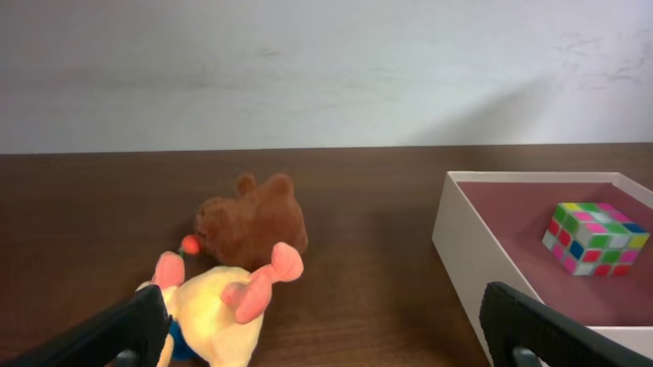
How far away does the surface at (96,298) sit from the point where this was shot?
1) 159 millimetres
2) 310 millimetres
2
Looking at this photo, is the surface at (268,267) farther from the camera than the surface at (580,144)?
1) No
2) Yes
1
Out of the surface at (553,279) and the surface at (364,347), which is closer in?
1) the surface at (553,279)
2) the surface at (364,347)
2
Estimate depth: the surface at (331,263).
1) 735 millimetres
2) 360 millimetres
2
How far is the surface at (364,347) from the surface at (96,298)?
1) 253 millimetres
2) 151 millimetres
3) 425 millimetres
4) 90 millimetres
1
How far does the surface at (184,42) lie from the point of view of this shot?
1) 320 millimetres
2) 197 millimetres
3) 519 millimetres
3
